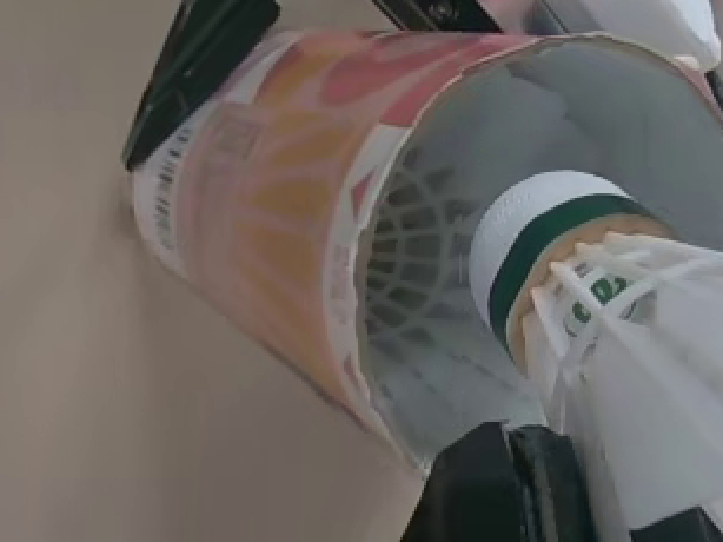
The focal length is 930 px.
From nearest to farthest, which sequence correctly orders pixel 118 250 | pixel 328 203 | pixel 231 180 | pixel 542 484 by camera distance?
pixel 542 484 < pixel 328 203 < pixel 231 180 < pixel 118 250

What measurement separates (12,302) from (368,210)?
0.412 ft

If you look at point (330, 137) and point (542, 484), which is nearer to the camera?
point (542, 484)

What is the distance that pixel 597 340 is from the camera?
0.279 ft

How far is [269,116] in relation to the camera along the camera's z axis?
171 millimetres

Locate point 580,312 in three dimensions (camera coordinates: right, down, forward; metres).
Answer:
(0.022, 0.004, 0.092)

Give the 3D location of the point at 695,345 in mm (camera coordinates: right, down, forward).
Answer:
(29, 6, 77)

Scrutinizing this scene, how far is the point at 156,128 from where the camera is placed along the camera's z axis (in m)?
0.208

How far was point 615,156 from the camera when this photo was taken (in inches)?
6.17

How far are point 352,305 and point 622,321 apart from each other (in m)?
0.044

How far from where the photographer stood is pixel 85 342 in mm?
226

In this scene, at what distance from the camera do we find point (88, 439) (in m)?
0.224

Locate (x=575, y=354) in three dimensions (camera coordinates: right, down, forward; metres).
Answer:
(0.021, 0.008, 0.087)

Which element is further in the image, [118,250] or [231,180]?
[118,250]

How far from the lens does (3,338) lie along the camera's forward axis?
214 millimetres

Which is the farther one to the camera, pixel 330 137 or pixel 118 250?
pixel 118 250

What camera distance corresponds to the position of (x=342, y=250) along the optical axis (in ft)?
0.406

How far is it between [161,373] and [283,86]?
92 millimetres

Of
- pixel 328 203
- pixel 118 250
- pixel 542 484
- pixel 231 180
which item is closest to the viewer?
pixel 542 484

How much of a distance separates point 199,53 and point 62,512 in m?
0.109

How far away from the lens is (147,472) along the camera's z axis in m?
0.231

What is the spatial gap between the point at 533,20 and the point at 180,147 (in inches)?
3.15
